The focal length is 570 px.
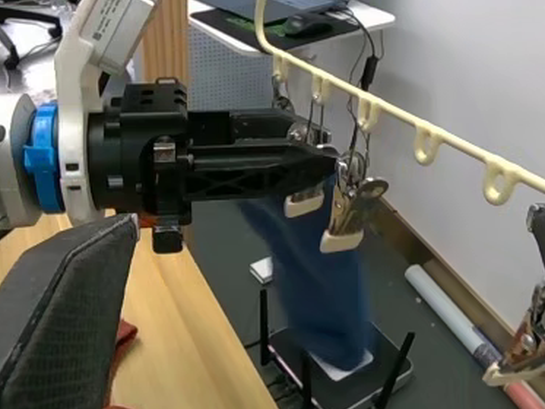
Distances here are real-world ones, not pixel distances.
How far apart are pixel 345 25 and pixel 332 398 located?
2.447ft

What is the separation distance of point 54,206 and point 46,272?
20.5 centimetres

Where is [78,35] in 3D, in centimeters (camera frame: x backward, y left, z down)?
(-23.4, 8.0, -7.0)

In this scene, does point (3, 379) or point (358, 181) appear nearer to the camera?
point (3, 379)

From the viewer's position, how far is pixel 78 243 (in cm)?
8.4

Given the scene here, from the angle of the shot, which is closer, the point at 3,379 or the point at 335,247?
the point at 3,379

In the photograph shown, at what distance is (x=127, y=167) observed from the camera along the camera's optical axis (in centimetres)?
25.2

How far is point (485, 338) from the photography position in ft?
4.274

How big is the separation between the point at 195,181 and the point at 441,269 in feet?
4.175

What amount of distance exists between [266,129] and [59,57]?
98mm

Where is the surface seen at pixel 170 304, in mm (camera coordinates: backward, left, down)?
(-484, 84, 83)

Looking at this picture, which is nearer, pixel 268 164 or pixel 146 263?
pixel 268 164

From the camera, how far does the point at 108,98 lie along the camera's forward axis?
29.3 centimetres

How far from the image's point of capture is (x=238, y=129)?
27.3cm

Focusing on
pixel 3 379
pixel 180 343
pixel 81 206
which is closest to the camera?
pixel 3 379

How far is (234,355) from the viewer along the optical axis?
450 millimetres

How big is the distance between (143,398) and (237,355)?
0.249ft

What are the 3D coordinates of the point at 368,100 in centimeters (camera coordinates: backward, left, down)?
(-31.3, -5.4, -5.8)

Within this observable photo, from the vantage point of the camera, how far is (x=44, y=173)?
0.253 m

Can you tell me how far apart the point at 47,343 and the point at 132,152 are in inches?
7.42

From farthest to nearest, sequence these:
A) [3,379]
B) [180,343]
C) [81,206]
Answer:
[180,343], [81,206], [3,379]

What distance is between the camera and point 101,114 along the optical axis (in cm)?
25.5

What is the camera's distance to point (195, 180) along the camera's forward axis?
258 millimetres
